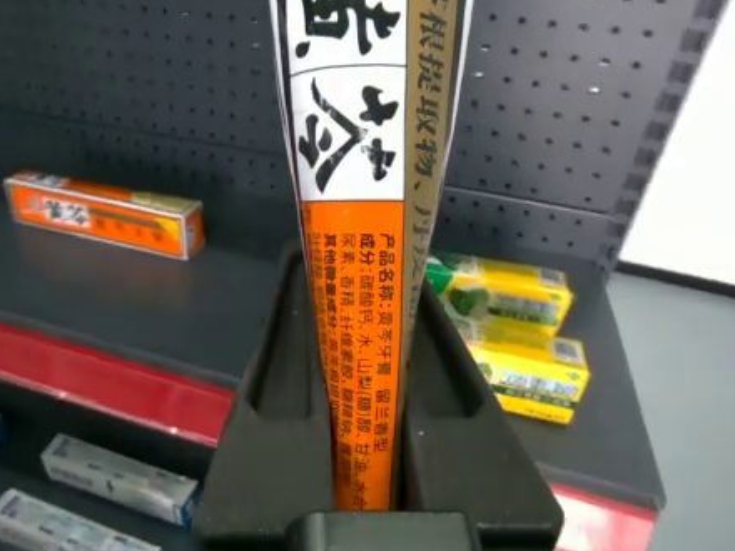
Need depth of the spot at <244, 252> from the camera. 49.5 centimetres
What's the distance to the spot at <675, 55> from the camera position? 45.3 centimetres
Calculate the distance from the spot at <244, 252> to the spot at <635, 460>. 33.6 centimetres
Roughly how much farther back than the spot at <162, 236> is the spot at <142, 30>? 8.1 centimetres
